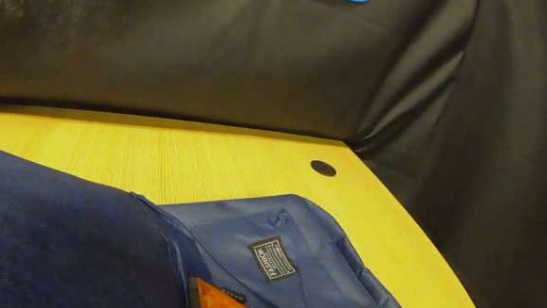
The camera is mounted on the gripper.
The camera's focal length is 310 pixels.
depth reading for the yellow table at (183, 162) ... 43.8cm
measured depth of the spot at pixel (130, 4) ... 34.8cm
estimated depth of the spot at pixel (114, 24) ... 35.6cm
more distant: the spot at pixel (207, 9) or the spot at pixel (340, 121) ... the spot at pixel (340, 121)
Euclidean distance the yellow table at (183, 162) to the spot at pixel (71, 144) ... 17.3cm
measured depth of the spot at pixel (242, 206) ... 33.1cm
